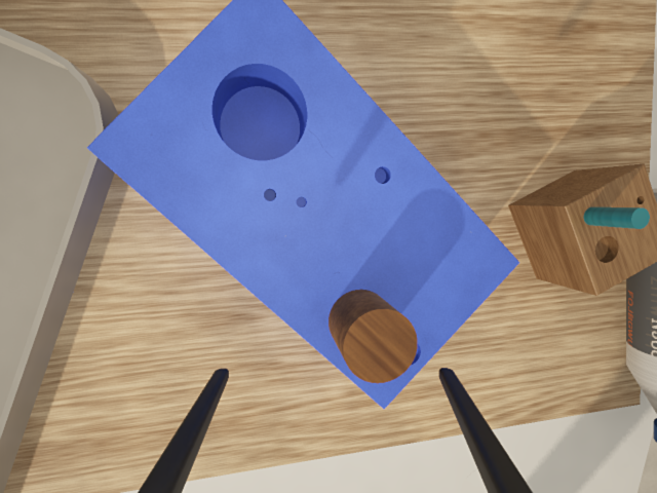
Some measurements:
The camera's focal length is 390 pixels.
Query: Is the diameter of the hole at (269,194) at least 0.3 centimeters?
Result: Yep
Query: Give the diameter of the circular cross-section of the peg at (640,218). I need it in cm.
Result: 1.1
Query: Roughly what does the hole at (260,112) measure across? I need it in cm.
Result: 4.8
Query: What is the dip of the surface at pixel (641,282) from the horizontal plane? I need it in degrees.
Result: 84
